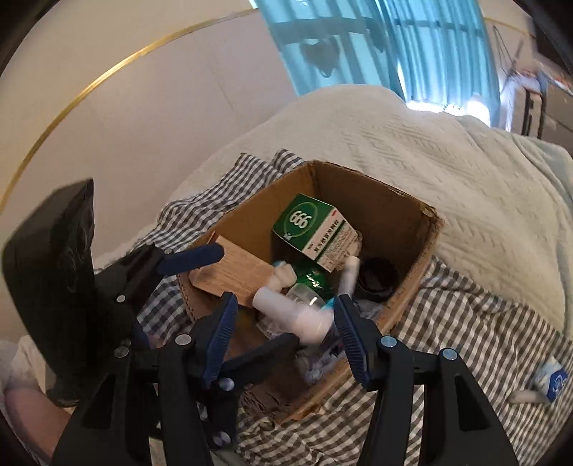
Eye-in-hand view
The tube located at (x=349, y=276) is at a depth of 31 cm.
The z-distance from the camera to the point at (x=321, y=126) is 58 cm.
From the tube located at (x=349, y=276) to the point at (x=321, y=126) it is 47 cm.
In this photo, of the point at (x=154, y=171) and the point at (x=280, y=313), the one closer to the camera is the point at (x=280, y=313).
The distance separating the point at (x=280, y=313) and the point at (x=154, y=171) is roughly 62 cm.
